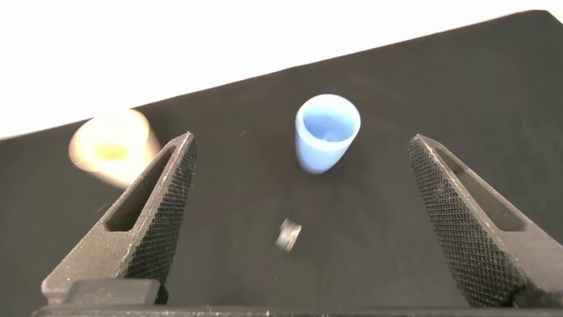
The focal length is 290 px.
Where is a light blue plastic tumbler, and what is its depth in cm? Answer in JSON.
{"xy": [327, 118], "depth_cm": 39.0}
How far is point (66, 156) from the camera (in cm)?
45.9
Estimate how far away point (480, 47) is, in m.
0.573
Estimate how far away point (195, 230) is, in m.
0.397
